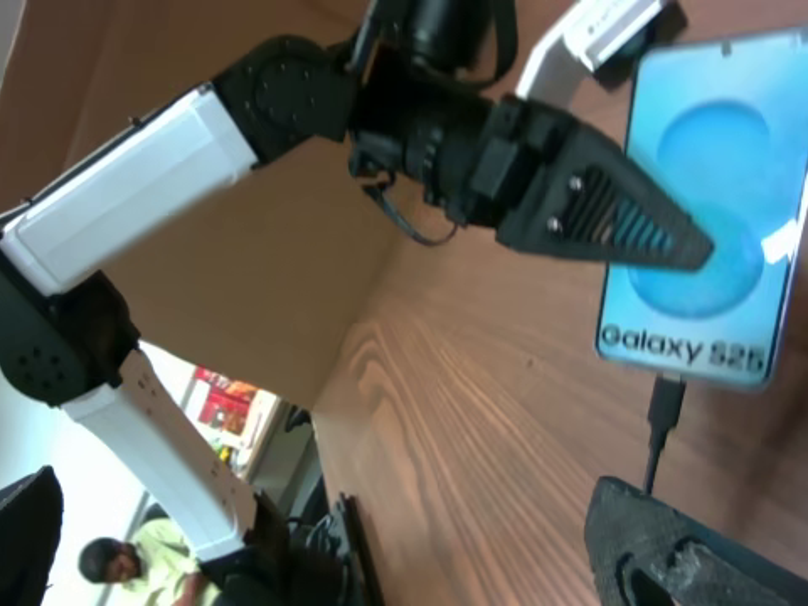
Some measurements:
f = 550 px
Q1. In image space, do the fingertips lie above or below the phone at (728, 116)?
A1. below

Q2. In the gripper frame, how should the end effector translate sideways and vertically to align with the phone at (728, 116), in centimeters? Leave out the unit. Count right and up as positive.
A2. 16.7, 4.8

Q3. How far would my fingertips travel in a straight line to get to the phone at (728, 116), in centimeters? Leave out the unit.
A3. 24.1

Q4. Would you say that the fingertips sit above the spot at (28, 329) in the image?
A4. no

